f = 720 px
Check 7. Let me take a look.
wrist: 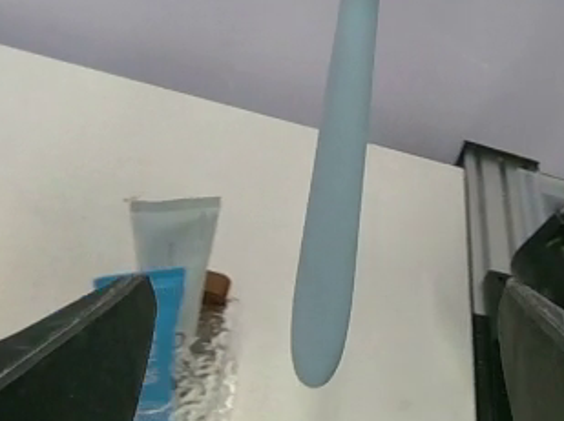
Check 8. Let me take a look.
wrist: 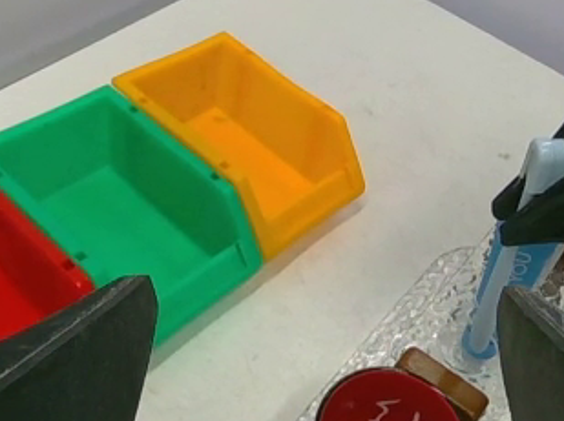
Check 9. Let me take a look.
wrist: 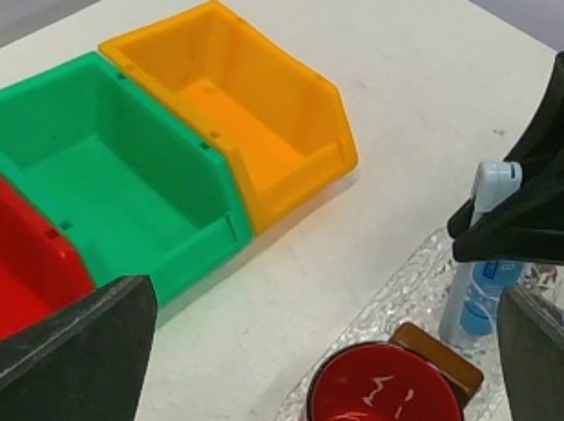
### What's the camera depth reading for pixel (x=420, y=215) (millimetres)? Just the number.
597

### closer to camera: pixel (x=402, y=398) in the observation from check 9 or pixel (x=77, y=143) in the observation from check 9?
pixel (x=402, y=398) in the observation from check 9

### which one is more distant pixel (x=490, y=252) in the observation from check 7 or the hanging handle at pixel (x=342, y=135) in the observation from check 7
pixel (x=490, y=252) in the observation from check 7

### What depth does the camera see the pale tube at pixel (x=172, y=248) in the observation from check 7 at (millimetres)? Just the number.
412

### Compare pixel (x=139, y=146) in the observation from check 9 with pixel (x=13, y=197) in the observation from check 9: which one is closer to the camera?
pixel (x=13, y=197) in the observation from check 9

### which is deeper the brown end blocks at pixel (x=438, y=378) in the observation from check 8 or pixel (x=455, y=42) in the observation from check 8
pixel (x=455, y=42) in the observation from check 8

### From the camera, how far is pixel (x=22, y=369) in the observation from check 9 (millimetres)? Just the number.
98

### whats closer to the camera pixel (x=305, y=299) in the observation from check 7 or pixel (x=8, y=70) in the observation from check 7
pixel (x=305, y=299) in the observation from check 7

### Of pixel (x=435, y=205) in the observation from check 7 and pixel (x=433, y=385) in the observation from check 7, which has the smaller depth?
pixel (x=433, y=385) in the observation from check 7

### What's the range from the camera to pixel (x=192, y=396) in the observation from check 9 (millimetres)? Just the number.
467

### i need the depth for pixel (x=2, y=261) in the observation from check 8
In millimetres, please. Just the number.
513

